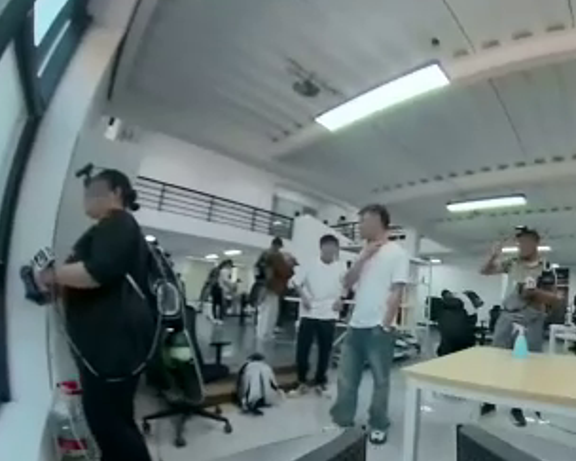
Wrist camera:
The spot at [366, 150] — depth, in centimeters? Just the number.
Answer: 343
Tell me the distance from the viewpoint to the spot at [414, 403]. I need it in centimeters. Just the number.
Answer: 93
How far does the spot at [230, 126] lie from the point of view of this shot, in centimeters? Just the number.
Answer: 345
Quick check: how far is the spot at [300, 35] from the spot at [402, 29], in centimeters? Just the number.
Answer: 73
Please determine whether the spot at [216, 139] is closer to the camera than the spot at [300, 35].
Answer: no
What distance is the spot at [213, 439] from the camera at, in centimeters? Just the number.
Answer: 177
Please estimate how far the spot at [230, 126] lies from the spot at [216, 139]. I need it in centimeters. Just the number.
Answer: 21
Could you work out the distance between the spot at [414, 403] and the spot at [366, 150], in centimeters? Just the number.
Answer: 303
